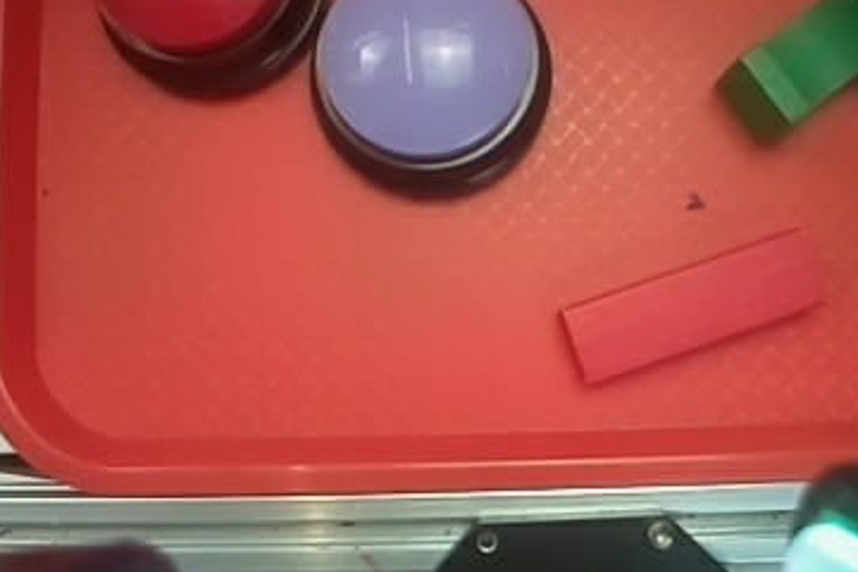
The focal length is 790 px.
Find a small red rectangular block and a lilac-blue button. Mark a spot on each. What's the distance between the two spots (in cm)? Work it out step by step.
Small red rectangular block: pixel (689, 306), depth ~ 27.9 cm
Lilac-blue button: pixel (430, 67), depth ~ 26.1 cm
Offset in the image plane ~ 12.0 cm
Depth offset = 27.9 - 26.1 = 1.8 cm
Distance = sqrt(offset in the image plane**2 + depth offset**2) = sqrt(12.0**2 + 1.8**2) = 12.1 cm
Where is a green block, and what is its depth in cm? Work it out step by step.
Position in the image: (813, 51)
Edge pixels: (791, 22), (843, 90)
Apparent size = sqrt((843 - 791)**2 + (90 - 22)**2) = 86 px
Actual size ~ 3.0 cm
Distance = focal length * actual size / apparent size = 790 * 3.0 / 86 = 27.6 cm
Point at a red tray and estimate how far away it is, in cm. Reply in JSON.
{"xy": [263, 372], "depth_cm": 28.8}
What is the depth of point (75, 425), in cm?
28.4
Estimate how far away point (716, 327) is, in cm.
27.9
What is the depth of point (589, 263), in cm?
29.1
